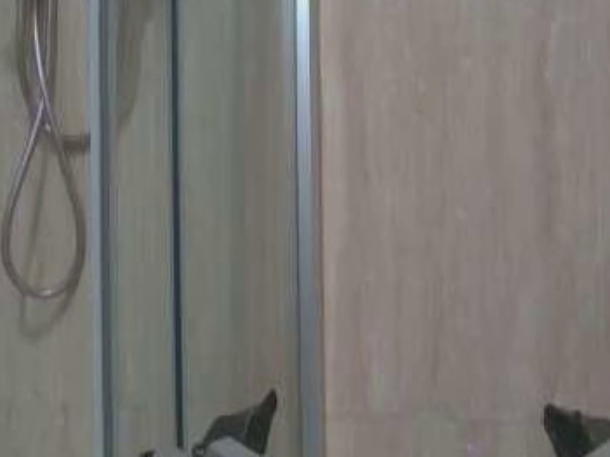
Identify the one closer to the camera: the spot at pixel 2,23 or the spot at pixel 450,197. Answer: That's the spot at pixel 450,197.
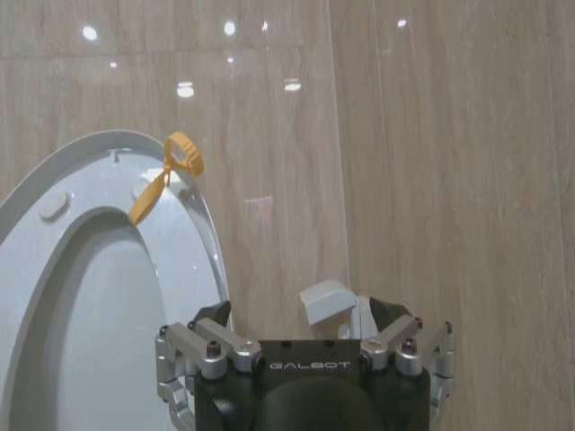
Identify the one closer to the camera: the spot at pixel 411,296 or the spot at pixel 516,365. Answer: That's the spot at pixel 516,365.
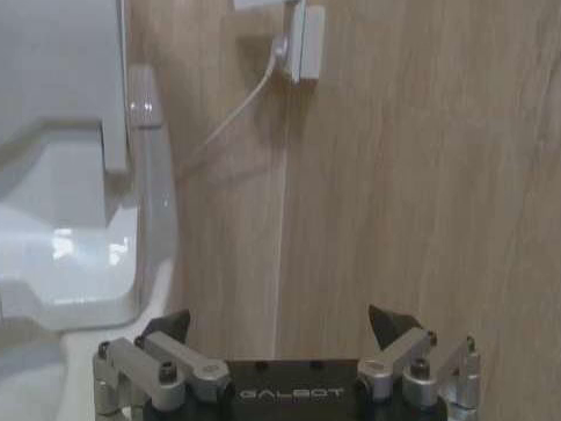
Identify the one closer to the camera: the spot at pixel 413,53 or the spot at pixel 253,94. Answer: That's the spot at pixel 413,53.
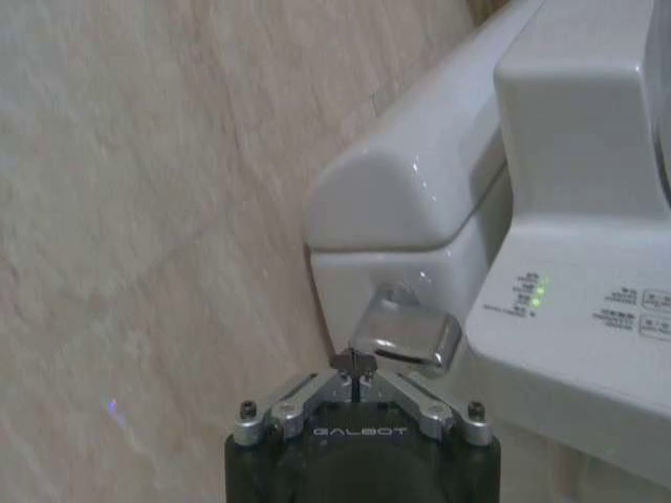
Identify the one closer to the camera: the spot at pixel 241,478 or the spot at pixel 370,380. Answer: That's the spot at pixel 241,478.
